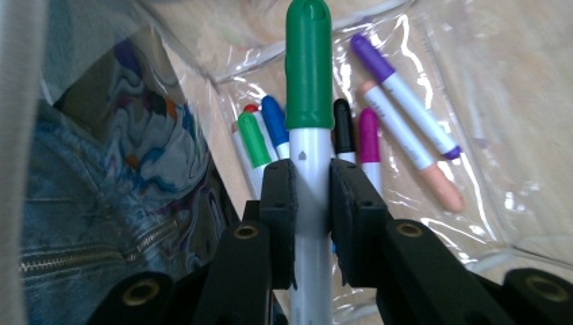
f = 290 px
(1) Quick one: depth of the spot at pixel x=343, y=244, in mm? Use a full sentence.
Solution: The estimated depth of the spot at pixel x=343, y=244 from the camera is 86 millimetres.
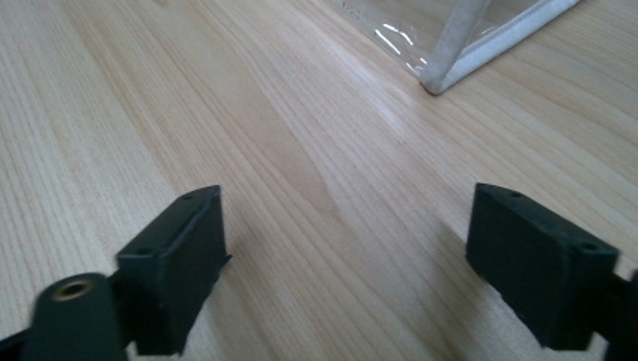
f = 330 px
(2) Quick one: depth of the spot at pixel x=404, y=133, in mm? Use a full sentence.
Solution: The estimated depth of the spot at pixel x=404, y=133 from the camera is 124 millimetres.
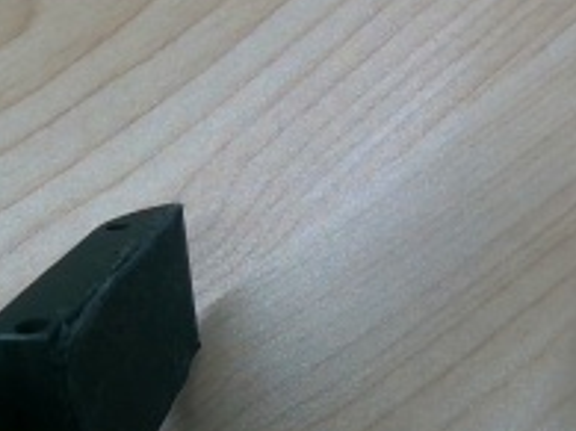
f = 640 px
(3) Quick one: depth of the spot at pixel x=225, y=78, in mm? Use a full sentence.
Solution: The estimated depth of the spot at pixel x=225, y=78 from the camera is 131 millimetres.
